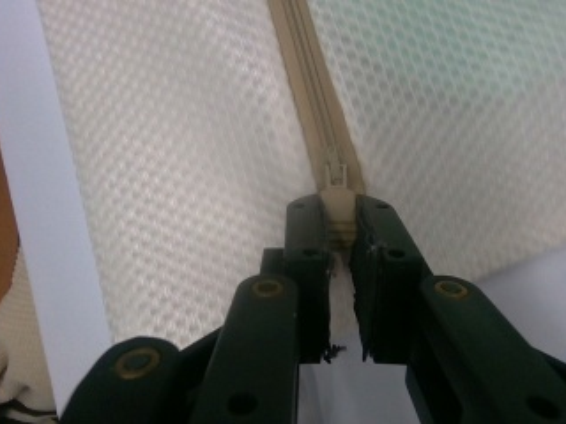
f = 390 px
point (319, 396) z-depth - 125 mm
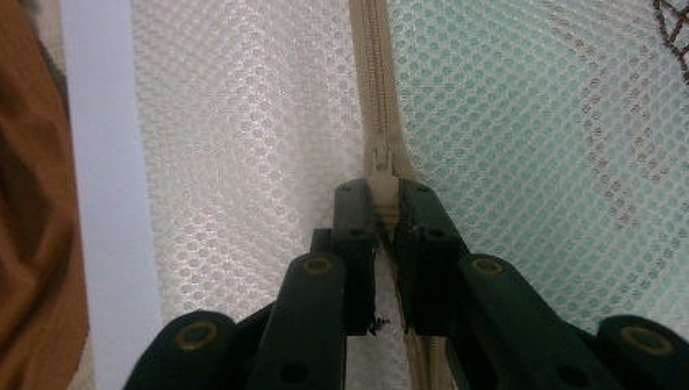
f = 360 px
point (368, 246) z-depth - 75 mm
